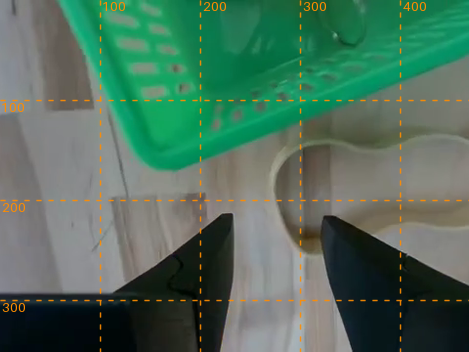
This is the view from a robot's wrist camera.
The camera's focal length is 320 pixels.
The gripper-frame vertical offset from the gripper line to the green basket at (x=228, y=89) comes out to 45 mm up.
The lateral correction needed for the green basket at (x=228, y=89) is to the left.
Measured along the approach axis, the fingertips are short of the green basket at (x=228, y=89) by 36 mm.
